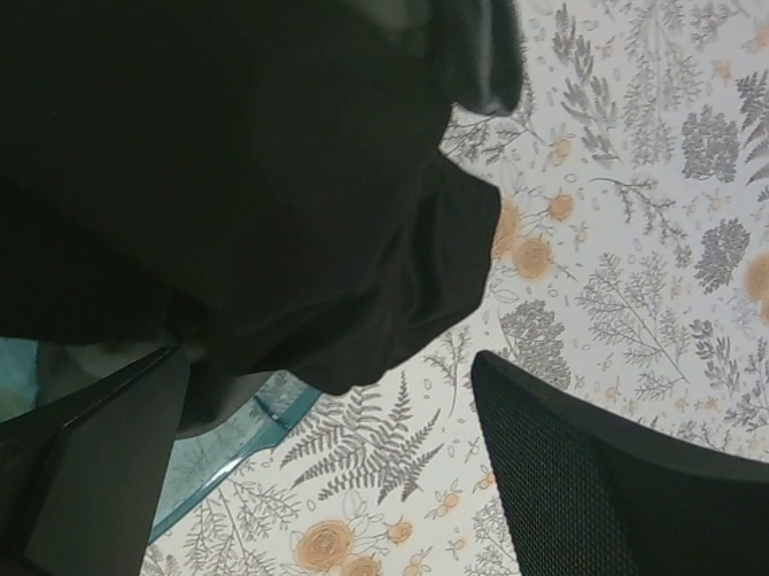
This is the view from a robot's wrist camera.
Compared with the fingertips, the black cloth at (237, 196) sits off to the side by 2 centimeters to the left.
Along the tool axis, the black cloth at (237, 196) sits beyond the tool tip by 3 centimeters.
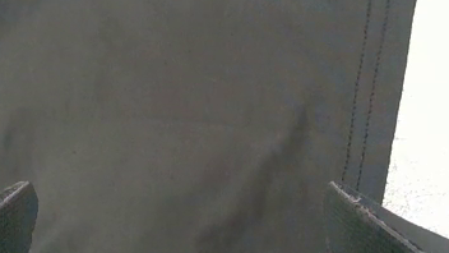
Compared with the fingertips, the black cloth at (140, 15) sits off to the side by 2 centimeters to the left.
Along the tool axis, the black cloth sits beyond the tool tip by 12 centimeters.
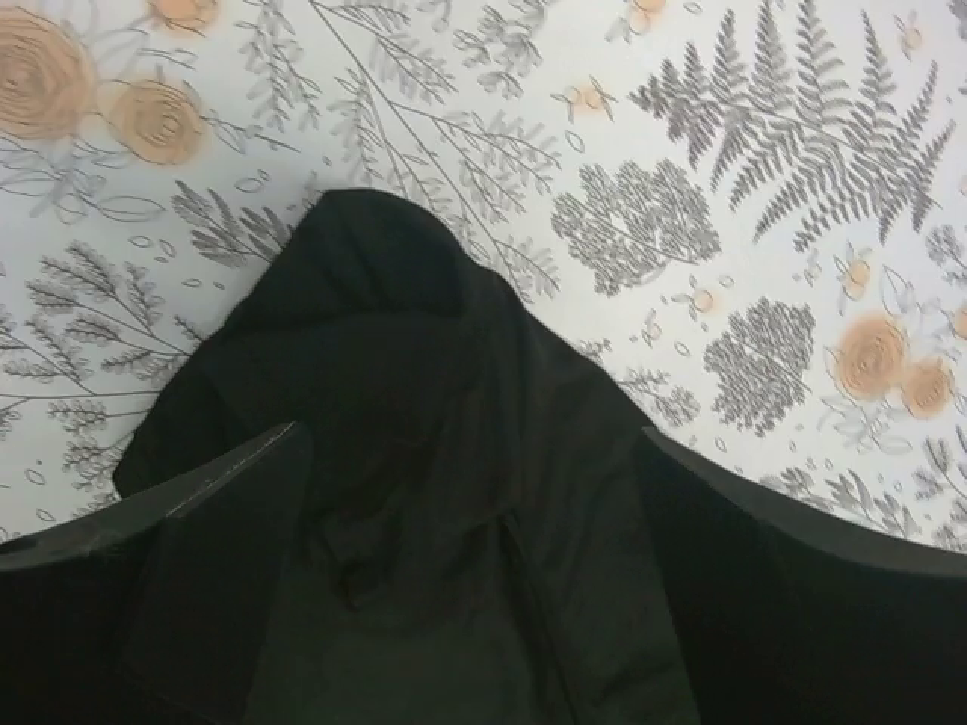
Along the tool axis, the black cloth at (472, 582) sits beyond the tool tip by 1 centimeter.
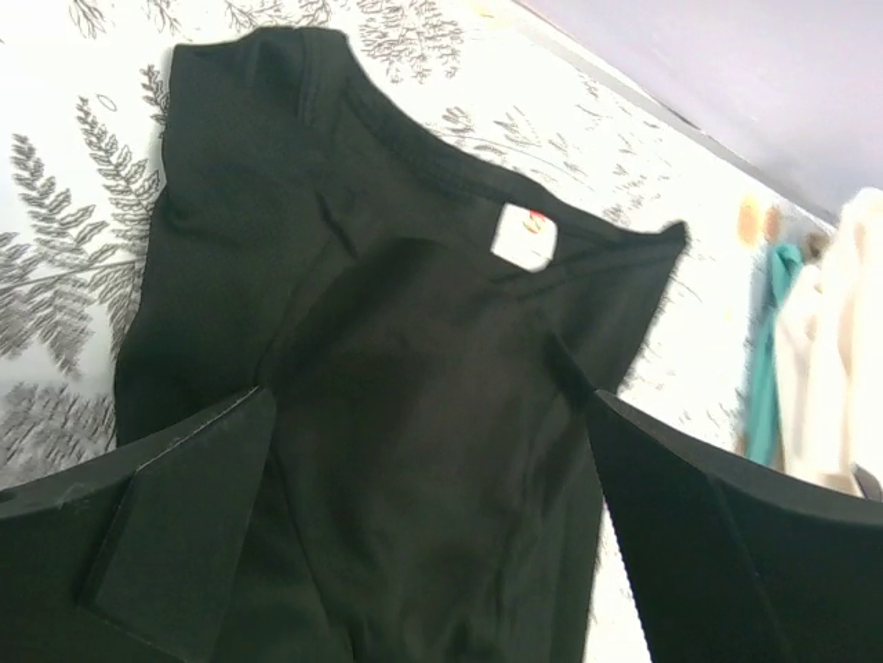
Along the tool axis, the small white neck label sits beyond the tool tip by 11 centimeters.
